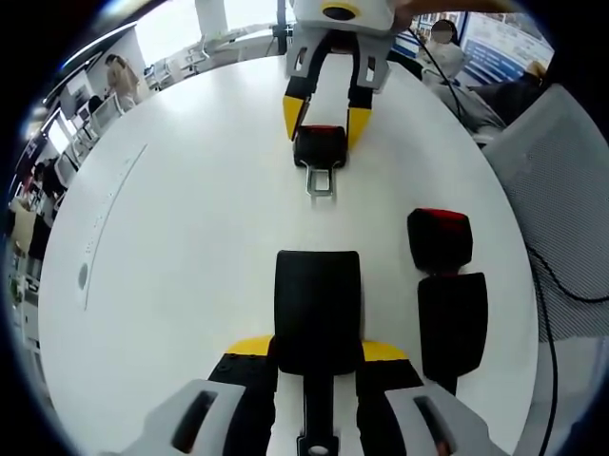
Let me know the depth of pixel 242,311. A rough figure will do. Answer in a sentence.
The camera sees pixel 242,311 at a depth of 131mm.
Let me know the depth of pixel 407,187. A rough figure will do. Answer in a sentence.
The camera sees pixel 407,187 at a depth of 174mm.
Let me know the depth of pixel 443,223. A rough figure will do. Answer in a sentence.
The camera sees pixel 443,223 at a depth of 125mm.
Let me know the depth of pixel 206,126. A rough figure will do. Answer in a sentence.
The camera sees pixel 206,126 at a depth of 226mm.
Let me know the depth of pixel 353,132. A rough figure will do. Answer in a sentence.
The camera sees pixel 353,132 at a depth of 174mm.
